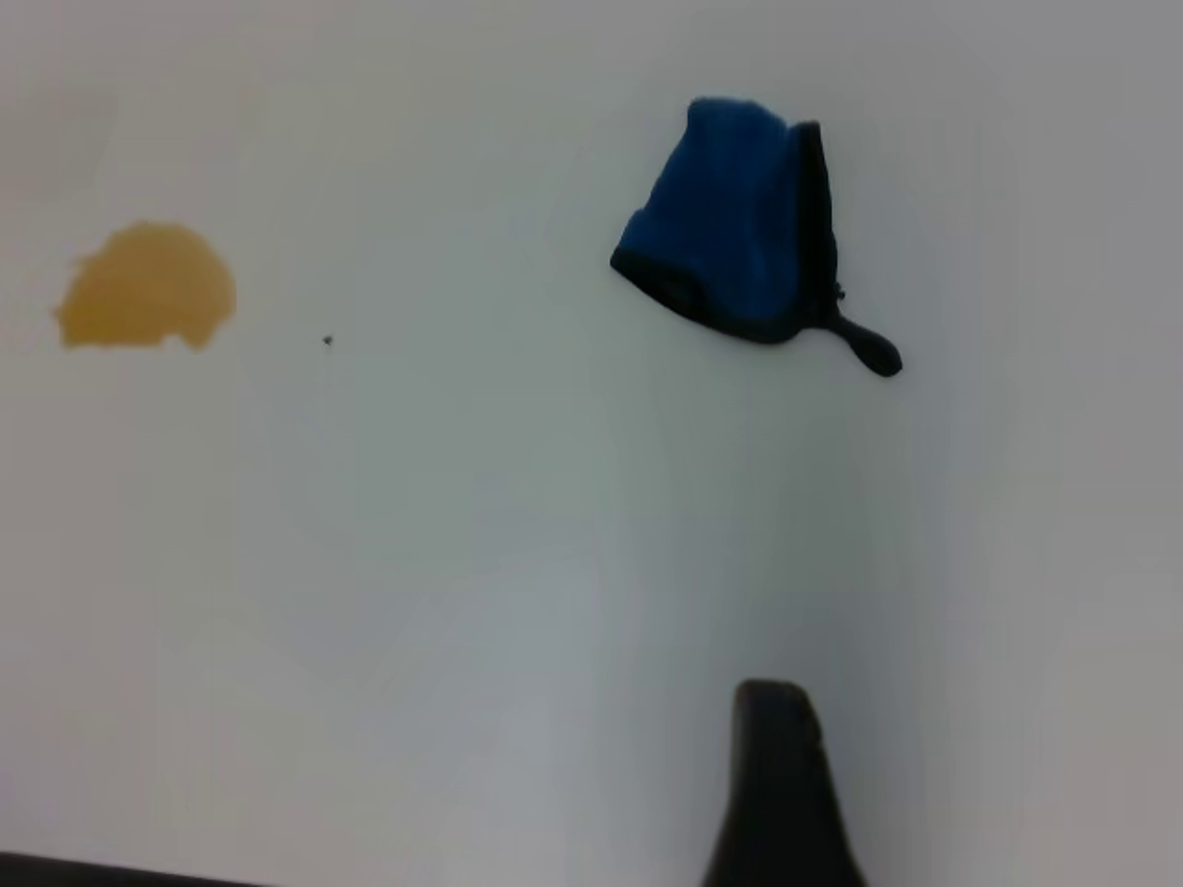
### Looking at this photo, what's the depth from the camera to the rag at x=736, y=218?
Approximately 51.9 cm.

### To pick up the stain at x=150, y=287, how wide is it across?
Approximately 8.2 cm.

